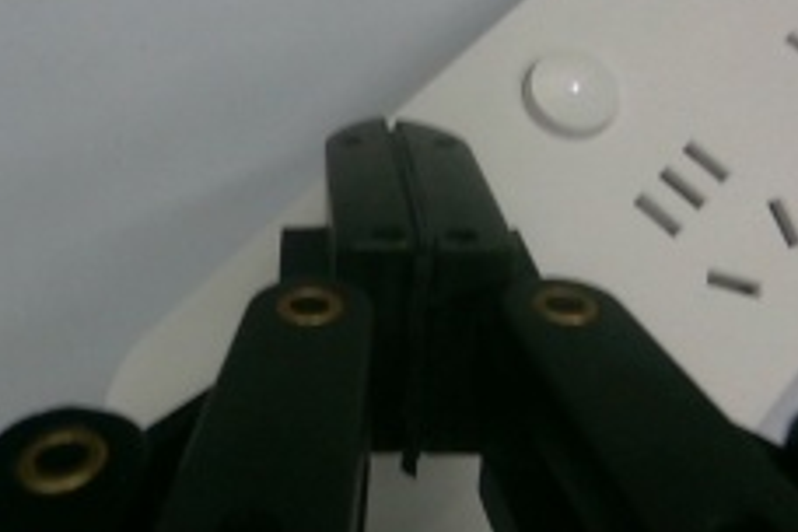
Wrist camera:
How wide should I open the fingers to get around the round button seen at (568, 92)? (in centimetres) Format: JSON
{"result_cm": 1.5}
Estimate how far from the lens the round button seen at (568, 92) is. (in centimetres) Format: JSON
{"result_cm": 11.8}
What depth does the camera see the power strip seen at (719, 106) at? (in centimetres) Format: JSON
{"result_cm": 12.0}
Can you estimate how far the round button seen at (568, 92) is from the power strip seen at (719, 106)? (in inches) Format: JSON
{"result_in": 1.0}
